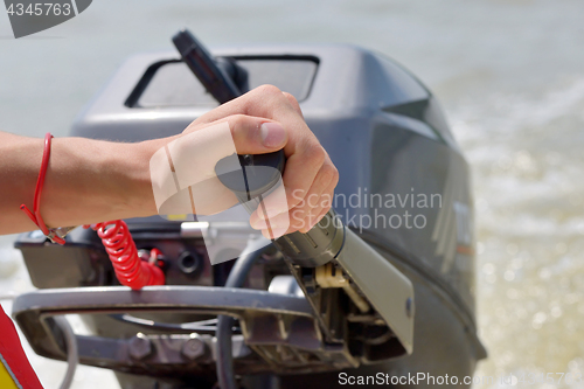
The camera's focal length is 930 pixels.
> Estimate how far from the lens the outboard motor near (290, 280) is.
87.0 centimeters.
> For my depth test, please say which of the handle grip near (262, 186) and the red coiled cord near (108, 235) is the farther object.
The red coiled cord.
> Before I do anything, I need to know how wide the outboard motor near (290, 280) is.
33.7 centimeters.
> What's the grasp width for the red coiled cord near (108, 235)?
2.4 centimeters.
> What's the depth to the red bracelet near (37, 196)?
61.7 centimeters.
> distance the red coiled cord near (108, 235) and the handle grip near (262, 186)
23.7 centimeters.
